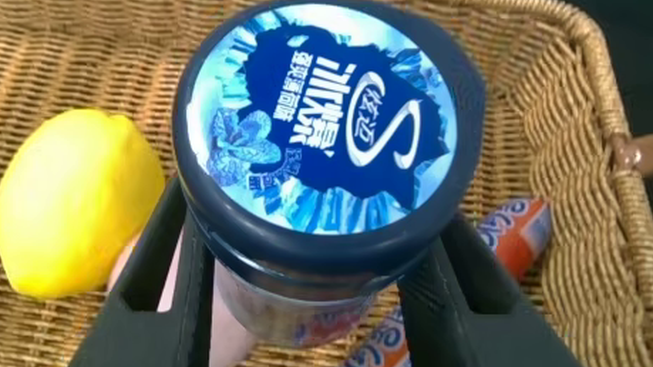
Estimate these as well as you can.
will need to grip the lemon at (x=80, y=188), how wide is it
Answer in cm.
5.7 cm
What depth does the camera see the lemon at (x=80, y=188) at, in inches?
7.2 in
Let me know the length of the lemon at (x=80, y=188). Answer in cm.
8.4 cm
